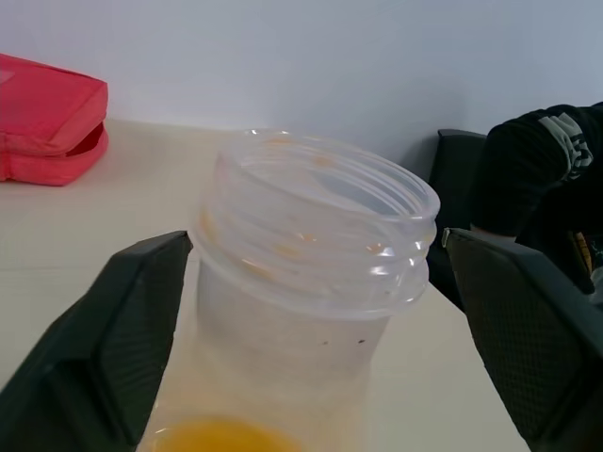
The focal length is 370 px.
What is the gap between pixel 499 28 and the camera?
0.804m

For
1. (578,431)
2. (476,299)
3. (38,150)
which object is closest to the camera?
(578,431)

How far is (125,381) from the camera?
63 millimetres

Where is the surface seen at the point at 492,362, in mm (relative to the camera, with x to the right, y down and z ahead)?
(43, 29, 79)

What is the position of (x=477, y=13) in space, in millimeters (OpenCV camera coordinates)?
(393, -458, 784)

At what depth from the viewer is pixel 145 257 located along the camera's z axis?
2.87 inches

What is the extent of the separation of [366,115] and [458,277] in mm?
776

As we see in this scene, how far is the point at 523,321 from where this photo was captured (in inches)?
2.69

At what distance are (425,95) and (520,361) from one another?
0.862m

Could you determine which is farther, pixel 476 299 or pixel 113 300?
pixel 476 299

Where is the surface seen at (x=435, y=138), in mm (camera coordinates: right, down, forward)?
(338, -210, 881)

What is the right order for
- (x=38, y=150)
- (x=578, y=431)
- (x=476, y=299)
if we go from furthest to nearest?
(x=38, y=150) > (x=476, y=299) > (x=578, y=431)

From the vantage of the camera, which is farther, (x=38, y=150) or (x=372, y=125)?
(x=372, y=125)

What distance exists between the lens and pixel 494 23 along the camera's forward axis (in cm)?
79.7

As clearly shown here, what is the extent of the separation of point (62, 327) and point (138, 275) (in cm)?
1.4

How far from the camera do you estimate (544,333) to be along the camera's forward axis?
63mm

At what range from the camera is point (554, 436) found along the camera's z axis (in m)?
0.063

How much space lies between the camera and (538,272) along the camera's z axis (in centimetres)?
6.8

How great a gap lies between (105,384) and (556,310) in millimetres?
75

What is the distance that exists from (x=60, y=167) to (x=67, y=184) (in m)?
0.029

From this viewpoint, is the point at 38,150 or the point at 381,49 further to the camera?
the point at 381,49

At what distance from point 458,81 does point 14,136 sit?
2.772 ft

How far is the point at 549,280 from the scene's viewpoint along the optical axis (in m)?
0.066
